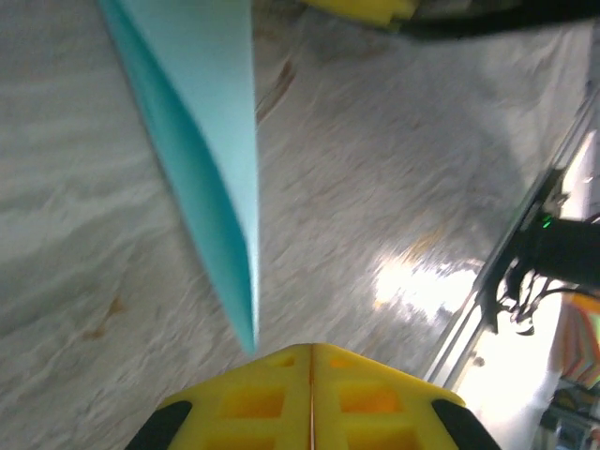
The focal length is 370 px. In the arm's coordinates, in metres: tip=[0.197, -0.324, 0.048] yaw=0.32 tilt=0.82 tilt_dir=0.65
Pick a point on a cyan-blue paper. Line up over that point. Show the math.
Cyan-blue paper: pixel (184, 49)
Spot straight below the gripper: (229, 318)
Offset right in the image: about -0.011 m
Offset up in the image: about 0.078 m
Image right, in the arm's axes = (cos(yaw), sin(yaw)) = (cos(0.32), sin(0.32)) = (0.949, 0.315)
Image up, in the arm's axes = (-sin(yaw), cos(yaw)) = (-0.315, 0.949)
Move = offset right * image right + offset up * image up = -0.011 * (0.949, 0.315) + 0.078 * (-0.315, 0.949) = (-0.035, 0.071) m
Target = tip + move = (0.197, -0.324) + (-0.035, 0.071) = (0.162, -0.253) m
Length of the move = sqrt((-0.035)^2 + 0.071^2) = 0.079 m
Lined up to begin with (within 0.02 m)? 0.079 >= 0.02, so no
